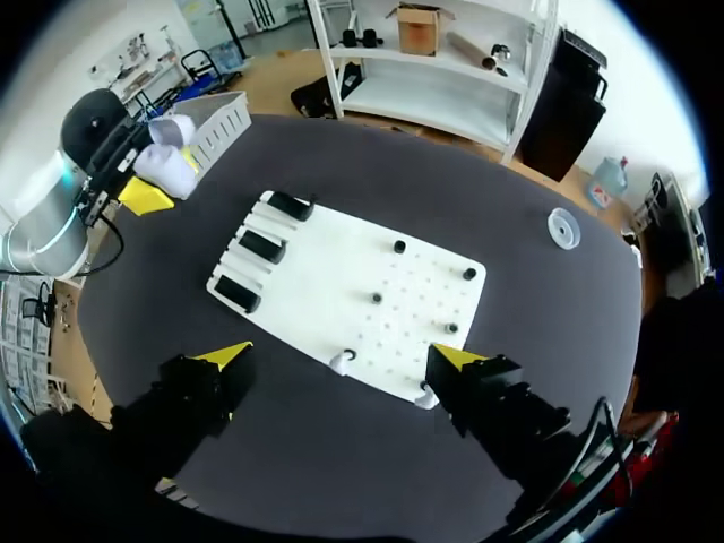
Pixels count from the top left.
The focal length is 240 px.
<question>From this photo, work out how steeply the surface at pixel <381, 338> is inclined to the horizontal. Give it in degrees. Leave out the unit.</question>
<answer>1</answer>
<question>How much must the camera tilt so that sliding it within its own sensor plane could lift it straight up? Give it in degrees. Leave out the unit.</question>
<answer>70</answer>
